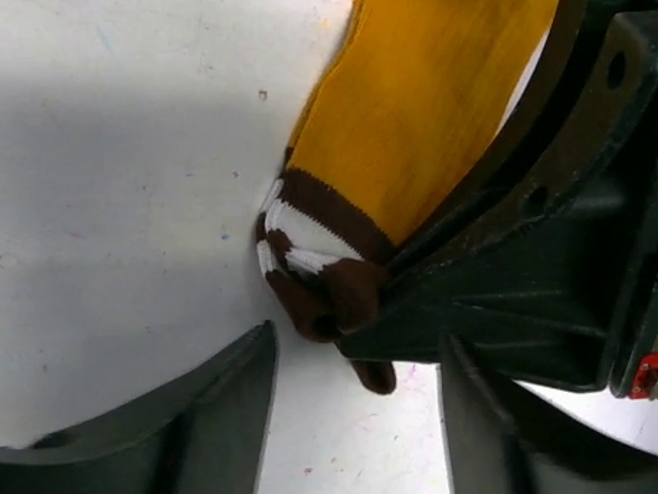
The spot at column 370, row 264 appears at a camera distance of 17 centimeters.
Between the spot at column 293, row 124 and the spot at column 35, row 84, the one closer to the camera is the spot at column 35, row 84.
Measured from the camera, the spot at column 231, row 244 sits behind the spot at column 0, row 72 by 4 centimeters.
